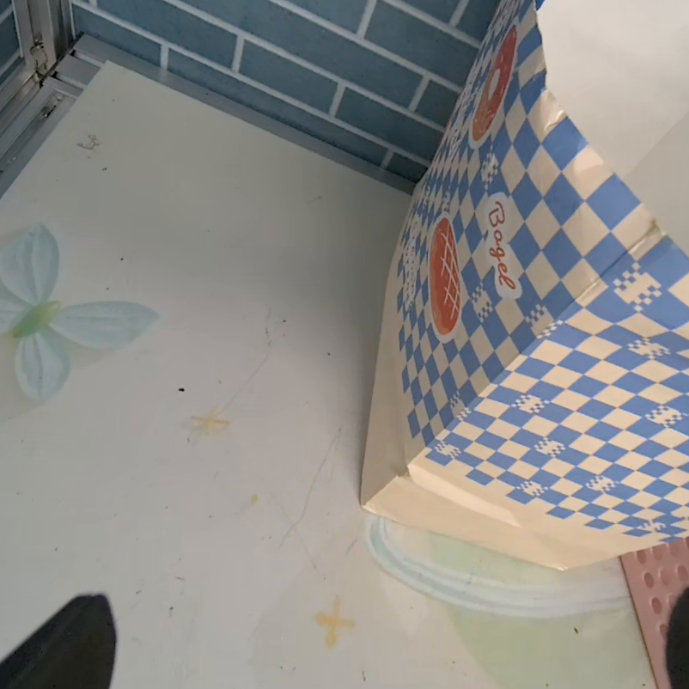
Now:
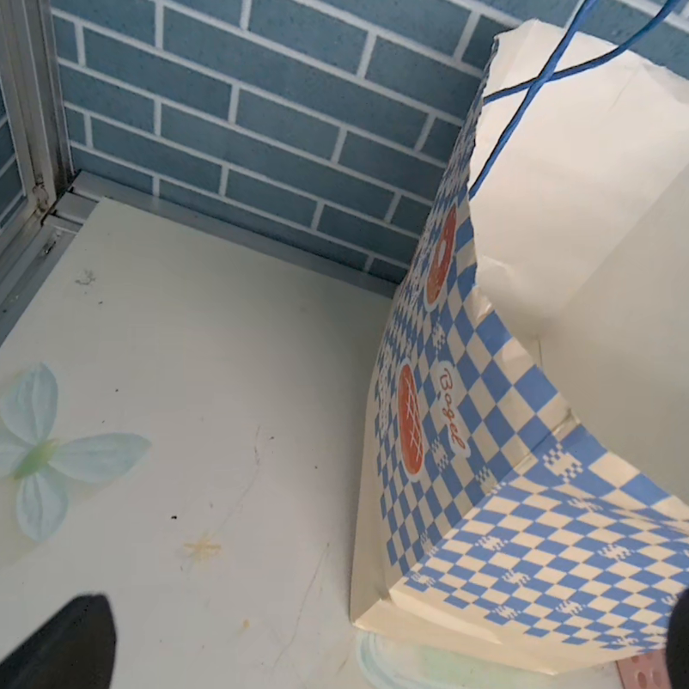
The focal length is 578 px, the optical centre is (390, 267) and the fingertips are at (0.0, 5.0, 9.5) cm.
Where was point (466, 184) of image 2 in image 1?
out of view
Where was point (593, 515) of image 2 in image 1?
[653, 363]
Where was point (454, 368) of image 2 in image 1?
[509, 197]
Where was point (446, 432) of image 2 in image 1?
[492, 275]
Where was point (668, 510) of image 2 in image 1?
out of view
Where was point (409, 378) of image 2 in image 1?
[446, 231]
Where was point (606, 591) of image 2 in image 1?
[644, 465]
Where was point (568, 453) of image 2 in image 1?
[646, 273]
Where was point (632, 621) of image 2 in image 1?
[665, 502]
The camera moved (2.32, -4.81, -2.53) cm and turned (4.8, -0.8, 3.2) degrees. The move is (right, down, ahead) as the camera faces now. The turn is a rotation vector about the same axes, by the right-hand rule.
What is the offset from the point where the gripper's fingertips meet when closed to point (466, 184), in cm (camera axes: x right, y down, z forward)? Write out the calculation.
In image 1: out of view, so can't triangulate
Estimated depth ≈ 24.9 cm
Right of the camera ≈ 3.3 cm
Down from the camera ≈ -3.3 cm
Offset = (right, down, depth) − fingertips = (3.3, -3.3, 24.9) − (0.0, 5.0, 9.5) = (3.3, -8.3, 15.4) cm
Between the fingers? no
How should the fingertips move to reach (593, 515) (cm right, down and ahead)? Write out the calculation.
In image 1: (653, 363)
Lens distortion: small, but non-square pixels can throw off triangulation
Estimated depth ≈ 21.6 cm
Right of the camera ≈ 7.6 cm
Down from the camera ≈ 8.6 cm
Offset = (right, down, depth) − fingertips = (7.6, 8.6, 21.6) − (0.0, 5.0, 9.5) = (7.6, 3.6, 12.1) cm
Between the fingers? no
